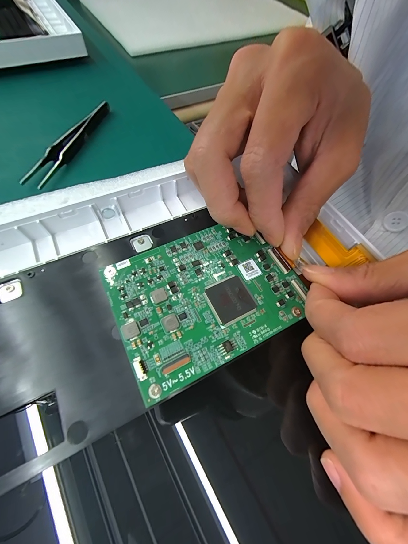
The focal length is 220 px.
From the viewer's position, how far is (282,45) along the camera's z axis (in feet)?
0.280

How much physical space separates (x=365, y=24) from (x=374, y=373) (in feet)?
0.765

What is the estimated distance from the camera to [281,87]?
8.7cm

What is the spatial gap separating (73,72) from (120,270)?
11.90 inches

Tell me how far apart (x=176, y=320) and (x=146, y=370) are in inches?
0.97

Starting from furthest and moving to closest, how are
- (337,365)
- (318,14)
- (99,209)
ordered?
(318,14) > (99,209) > (337,365)

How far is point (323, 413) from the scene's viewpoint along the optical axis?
0.084 meters

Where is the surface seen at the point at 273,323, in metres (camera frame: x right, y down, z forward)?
(0.034, 0.025, 0.109)

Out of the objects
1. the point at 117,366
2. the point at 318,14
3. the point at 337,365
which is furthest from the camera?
the point at 318,14

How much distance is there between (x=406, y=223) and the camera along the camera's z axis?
21.2 centimetres

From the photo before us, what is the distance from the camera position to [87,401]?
92 millimetres

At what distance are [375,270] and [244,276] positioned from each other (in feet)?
0.197

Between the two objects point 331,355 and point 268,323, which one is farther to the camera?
point 268,323

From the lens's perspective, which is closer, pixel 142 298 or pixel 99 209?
pixel 142 298

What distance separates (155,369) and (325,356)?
2.69 inches

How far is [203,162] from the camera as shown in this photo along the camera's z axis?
3.91 inches

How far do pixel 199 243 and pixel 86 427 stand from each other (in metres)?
0.097

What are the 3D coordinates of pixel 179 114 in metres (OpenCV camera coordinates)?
(-0.037, -0.240, 0.338)

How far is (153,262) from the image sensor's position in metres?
0.120

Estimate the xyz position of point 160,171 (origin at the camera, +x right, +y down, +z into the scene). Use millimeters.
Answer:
(-33, -77, 170)

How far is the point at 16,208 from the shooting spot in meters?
0.146

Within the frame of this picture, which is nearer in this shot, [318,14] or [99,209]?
[99,209]

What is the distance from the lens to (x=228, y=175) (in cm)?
10.2
